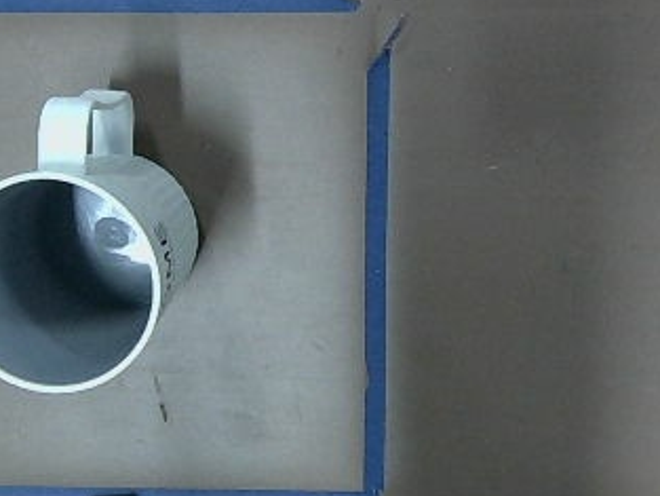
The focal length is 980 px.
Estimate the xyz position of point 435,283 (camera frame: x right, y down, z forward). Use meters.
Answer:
(0.049, 0.017, 0.454)

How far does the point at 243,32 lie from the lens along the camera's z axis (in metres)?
0.43

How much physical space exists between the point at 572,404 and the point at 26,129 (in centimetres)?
28.5

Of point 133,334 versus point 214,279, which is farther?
point 214,279

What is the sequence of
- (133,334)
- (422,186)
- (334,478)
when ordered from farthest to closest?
(334,478) → (422,186) → (133,334)

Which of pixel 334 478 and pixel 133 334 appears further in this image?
pixel 334 478

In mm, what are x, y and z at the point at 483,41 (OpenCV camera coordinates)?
(68, -92, 427)

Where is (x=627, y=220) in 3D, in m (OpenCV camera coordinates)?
(0.135, -0.013, 0.443)

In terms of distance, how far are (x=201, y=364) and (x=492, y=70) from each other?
19.3 cm

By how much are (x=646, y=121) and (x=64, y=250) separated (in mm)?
271

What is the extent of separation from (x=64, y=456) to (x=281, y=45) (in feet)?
0.74

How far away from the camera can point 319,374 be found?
18.38 inches

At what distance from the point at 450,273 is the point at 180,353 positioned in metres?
0.13

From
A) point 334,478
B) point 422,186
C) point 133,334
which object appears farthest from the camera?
point 334,478

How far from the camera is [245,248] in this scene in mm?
455

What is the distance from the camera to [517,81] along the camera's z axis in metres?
0.43

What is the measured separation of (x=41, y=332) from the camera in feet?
1.34

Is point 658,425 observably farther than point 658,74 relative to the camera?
Yes

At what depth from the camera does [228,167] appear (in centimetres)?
44.7

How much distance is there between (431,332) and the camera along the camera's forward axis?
0.46 meters

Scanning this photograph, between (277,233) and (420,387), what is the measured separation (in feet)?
0.33

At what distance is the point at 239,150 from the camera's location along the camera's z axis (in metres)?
0.44

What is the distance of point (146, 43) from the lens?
43.5 centimetres
